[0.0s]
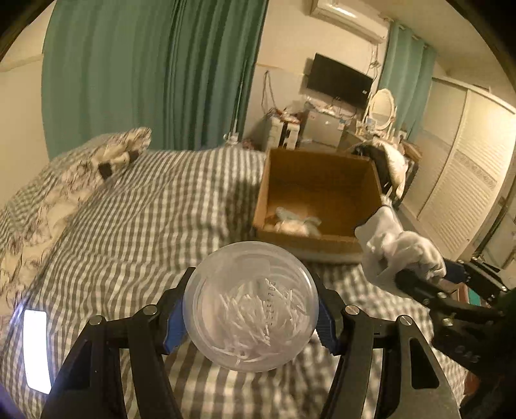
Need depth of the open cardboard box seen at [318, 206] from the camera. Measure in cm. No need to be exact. 40 cm
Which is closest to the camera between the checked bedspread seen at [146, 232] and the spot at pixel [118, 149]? The checked bedspread seen at [146, 232]
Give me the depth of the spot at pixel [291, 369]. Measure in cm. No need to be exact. 18 cm
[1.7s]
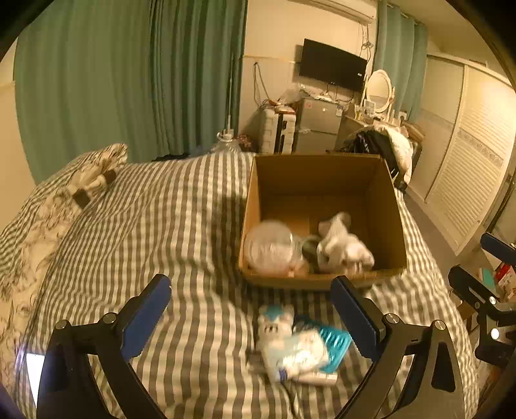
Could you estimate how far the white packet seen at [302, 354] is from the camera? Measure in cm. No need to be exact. 17 cm
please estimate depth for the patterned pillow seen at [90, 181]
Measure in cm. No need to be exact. 33 cm
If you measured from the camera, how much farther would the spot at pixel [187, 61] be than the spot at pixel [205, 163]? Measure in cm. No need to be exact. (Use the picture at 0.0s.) 105 cm
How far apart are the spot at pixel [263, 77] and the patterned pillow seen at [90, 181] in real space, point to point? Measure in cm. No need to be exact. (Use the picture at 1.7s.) 181 cm
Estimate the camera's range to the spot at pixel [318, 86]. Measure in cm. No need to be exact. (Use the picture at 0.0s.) 158 cm
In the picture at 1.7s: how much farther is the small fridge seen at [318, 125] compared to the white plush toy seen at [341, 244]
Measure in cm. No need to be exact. 128 cm
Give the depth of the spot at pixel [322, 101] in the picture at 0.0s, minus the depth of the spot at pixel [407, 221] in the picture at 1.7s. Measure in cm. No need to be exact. 139 cm
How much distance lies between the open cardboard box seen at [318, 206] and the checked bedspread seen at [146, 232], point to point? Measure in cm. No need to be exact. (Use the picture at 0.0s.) 35 cm
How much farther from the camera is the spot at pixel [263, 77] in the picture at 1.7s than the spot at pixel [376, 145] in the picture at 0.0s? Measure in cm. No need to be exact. 51 cm
